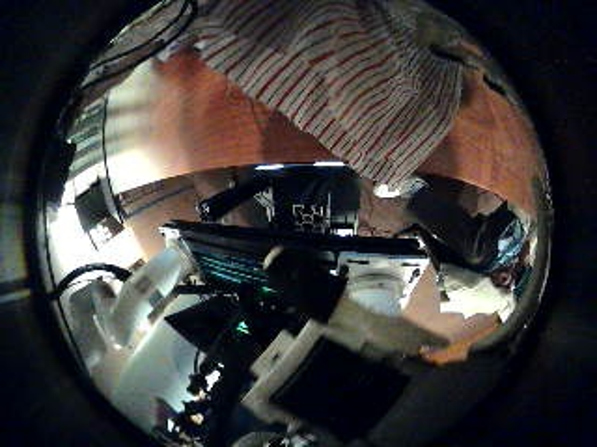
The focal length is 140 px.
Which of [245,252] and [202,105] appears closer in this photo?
[202,105]

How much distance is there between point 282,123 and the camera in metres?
0.082

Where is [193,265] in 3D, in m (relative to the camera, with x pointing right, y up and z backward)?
(-0.267, -0.121, -0.314)

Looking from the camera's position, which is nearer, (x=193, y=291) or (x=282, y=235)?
(x=282, y=235)

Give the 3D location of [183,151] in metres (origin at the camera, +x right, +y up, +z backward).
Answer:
(-0.115, 0.072, -0.114)

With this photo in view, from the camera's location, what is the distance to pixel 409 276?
0.510ft

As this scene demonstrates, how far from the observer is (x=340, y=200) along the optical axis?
1.719 feet

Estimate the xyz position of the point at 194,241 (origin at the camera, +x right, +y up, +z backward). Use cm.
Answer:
(-22.5, -4.9, -27.9)

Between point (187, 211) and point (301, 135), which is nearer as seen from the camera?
point (301, 135)

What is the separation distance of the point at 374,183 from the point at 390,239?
669 mm

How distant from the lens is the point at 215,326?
26.7 centimetres

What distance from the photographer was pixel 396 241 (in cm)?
17.8

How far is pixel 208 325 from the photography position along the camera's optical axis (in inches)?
10.43

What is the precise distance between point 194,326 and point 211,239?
237 millimetres

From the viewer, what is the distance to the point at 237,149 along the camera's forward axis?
99 mm

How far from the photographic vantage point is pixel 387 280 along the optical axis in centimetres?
16.0

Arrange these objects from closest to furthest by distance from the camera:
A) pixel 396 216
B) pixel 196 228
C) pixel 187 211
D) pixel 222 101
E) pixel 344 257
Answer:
pixel 222 101
pixel 344 257
pixel 196 228
pixel 396 216
pixel 187 211

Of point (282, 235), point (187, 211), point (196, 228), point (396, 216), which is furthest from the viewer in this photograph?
point (187, 211)

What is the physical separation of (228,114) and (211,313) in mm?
455

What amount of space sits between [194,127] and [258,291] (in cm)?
31.0

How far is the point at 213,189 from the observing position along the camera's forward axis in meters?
1.058

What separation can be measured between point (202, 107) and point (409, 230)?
1.045m

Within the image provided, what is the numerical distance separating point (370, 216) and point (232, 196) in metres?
0.796
